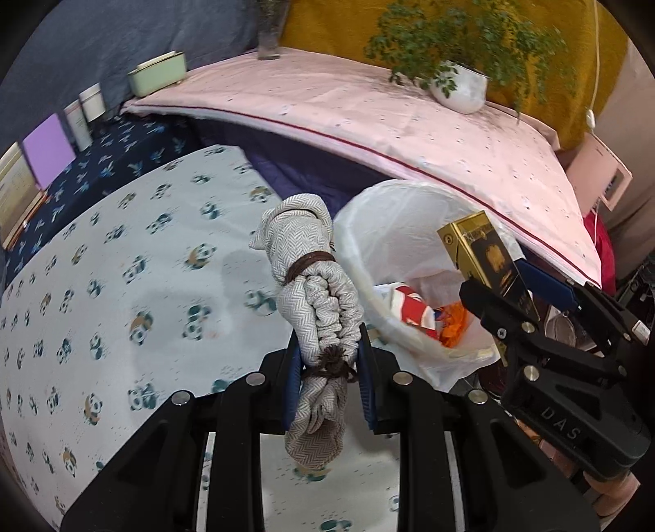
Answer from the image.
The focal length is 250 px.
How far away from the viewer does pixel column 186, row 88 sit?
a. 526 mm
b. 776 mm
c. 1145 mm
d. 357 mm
a
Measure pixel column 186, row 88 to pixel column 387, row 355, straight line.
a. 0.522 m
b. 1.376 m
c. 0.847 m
c
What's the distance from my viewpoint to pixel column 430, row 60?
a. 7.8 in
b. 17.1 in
b
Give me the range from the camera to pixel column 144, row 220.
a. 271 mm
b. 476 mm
a
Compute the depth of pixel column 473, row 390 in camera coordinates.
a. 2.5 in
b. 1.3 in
a
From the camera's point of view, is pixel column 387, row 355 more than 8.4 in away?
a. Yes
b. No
b
